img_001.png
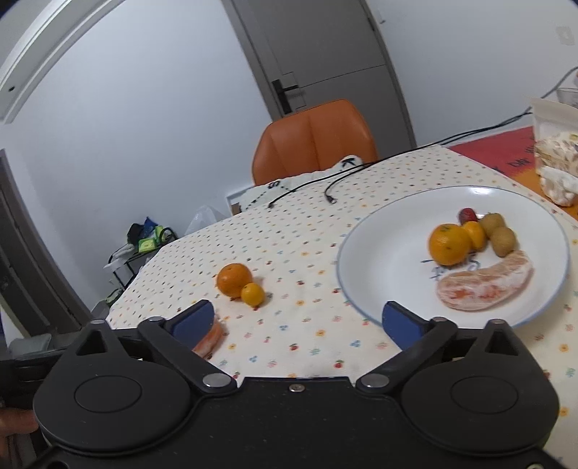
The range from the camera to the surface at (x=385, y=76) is 148.9 cm.
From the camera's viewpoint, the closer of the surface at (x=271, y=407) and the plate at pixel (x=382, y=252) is the surface at (x=271, y=407).
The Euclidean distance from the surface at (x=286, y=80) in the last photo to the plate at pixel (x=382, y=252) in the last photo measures 161.0 cm.
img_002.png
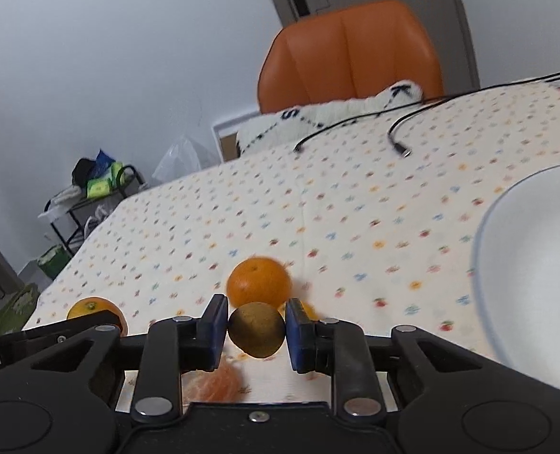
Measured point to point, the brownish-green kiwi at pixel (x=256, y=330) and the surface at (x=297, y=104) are 84.3 cm apart.
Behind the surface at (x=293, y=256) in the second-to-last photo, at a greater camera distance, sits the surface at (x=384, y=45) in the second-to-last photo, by 102.3 cm.
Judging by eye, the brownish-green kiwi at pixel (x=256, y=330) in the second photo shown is 11.9 cm from the camera.
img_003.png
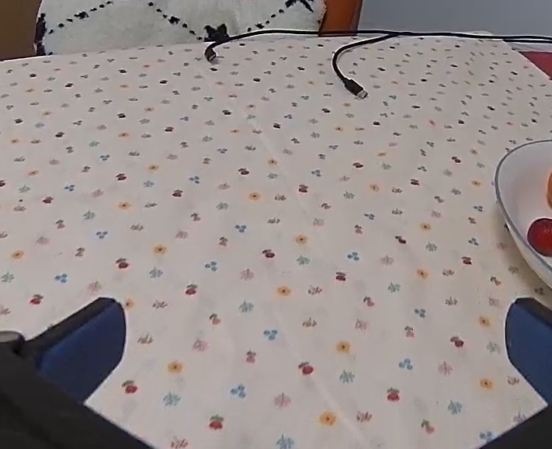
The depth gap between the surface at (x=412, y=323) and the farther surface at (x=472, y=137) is 17.5 cm.
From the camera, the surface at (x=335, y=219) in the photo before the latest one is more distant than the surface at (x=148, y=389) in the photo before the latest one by 24.8 cm.
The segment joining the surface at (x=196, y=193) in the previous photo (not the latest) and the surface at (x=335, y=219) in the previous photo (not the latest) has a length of 23.2 cm.
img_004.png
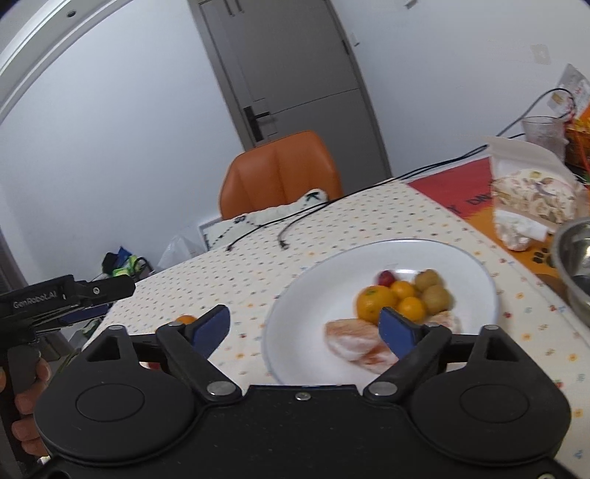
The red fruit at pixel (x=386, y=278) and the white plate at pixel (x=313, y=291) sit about 8.0 cm from each other.
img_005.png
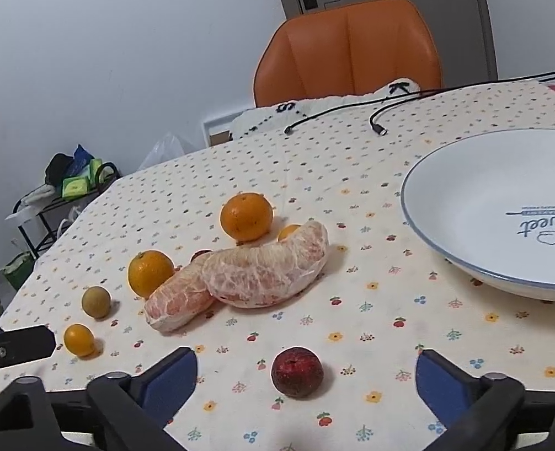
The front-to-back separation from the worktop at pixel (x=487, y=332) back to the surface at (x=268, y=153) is 34.7 cm.
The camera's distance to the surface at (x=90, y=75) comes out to 177.1 cm.
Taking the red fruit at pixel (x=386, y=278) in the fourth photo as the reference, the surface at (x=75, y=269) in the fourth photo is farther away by 153.0 cm.
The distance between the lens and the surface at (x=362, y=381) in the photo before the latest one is 19.7 cm.
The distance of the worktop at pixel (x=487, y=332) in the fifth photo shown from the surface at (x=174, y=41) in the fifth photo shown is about 183.5 cm.
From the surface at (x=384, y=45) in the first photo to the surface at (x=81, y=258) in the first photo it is 315.9 cm.
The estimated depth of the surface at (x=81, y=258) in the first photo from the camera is 203.5 cm.
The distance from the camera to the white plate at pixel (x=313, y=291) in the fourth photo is 29.7 cm.
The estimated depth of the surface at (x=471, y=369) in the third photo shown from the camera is 29.7 cm.
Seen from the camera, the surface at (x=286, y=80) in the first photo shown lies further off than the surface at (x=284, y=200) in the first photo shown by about 93.0 cm.
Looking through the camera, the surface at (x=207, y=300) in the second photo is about 27.6 cm away.
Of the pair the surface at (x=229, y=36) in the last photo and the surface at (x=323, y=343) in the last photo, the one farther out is the surface at (x=229, y=36) in the last photo.
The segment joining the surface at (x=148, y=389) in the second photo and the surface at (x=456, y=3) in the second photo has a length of 187.2 cm.
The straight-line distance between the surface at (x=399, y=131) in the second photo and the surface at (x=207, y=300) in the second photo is 30.9 cm.
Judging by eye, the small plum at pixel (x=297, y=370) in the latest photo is 19.4 cm from the camera.
